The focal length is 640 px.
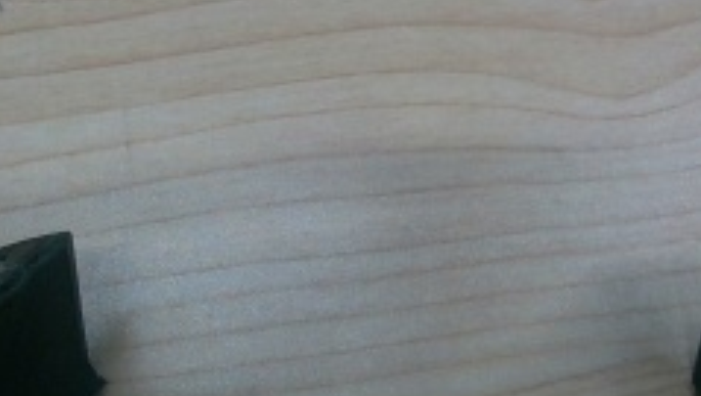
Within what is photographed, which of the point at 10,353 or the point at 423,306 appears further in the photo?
the point at 423,306

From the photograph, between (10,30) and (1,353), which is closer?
(1,353)

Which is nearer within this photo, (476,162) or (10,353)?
(10,353)

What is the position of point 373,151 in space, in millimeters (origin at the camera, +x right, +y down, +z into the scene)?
(4, -8, 114)

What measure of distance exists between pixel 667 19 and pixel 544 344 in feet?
0.24

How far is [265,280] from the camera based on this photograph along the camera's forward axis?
0.335ft

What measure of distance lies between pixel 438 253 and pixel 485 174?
18 millimetres

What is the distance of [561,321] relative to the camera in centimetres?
10.1

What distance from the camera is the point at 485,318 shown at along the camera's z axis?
0.10 meters

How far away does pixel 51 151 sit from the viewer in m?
0.11

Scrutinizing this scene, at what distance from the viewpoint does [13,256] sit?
0.248ft

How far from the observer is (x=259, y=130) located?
0.380 ft

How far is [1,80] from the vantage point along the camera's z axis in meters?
0.12

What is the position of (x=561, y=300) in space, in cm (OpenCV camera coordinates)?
(3.4, 1.7, 10.2)

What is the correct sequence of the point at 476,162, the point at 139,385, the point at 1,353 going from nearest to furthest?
the point at 1,353 → the point at 139,385 → the point at 476,162

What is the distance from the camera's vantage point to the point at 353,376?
0.313ft

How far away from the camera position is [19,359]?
0.07 metres

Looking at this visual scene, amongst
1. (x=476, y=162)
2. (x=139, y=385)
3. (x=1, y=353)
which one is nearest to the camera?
(x=1, y=353)

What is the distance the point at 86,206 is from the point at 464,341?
0.219 feet

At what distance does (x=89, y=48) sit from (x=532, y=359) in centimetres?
9.9

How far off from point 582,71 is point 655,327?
5.0 cm

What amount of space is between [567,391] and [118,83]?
0.10 meters

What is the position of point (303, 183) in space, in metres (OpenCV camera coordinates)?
(-0.008, -0.002, 0.111)
